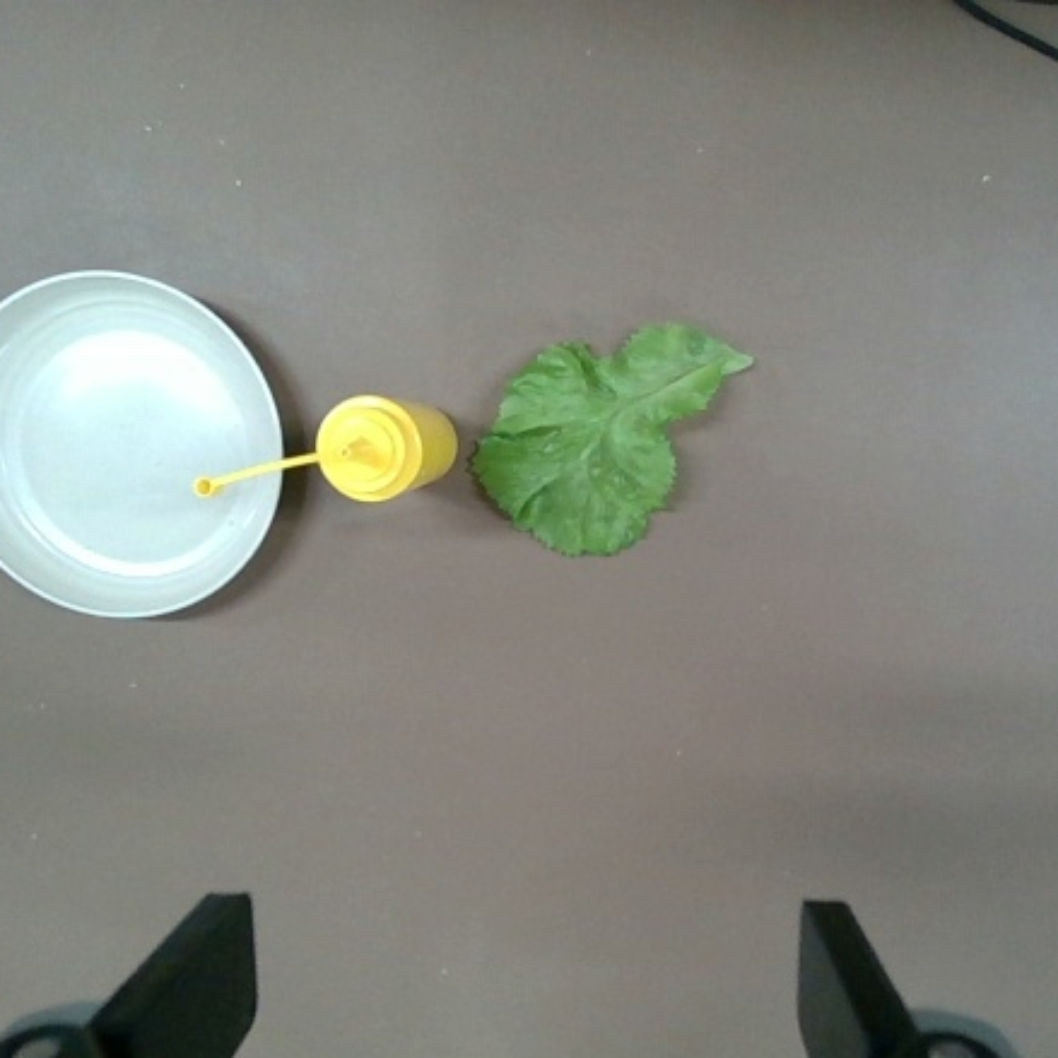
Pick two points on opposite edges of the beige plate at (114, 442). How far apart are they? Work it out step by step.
Actual size ~ 20.0 cm
Opposite edges: (96, 616), (124, 272)
Size in the image = sqrt((124 - 96)**2 + (616 - 272)**2) = 345 px
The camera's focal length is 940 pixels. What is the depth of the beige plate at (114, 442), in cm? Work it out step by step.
Depth = focal length * actual size / size in the image = 940 * 20.0 / 345 = 54.5 cm
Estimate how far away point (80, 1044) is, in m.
0.110
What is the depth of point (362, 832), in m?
0.598
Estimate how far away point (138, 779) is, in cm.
59.2
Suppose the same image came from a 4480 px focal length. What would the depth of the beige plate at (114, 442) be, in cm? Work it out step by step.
Depth = focal length * actual size / size in the image = 4480 * 20.0 / 345 = 259.7 cm
